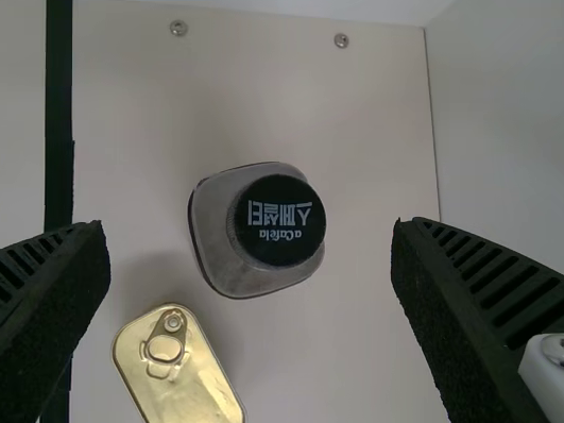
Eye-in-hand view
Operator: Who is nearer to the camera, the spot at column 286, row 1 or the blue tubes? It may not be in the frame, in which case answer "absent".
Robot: absent
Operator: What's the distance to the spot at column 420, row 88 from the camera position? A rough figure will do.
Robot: about 383 millimeters
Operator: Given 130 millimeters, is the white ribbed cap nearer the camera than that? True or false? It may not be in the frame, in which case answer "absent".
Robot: absent
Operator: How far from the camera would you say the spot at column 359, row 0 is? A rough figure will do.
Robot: about 343 millimeters
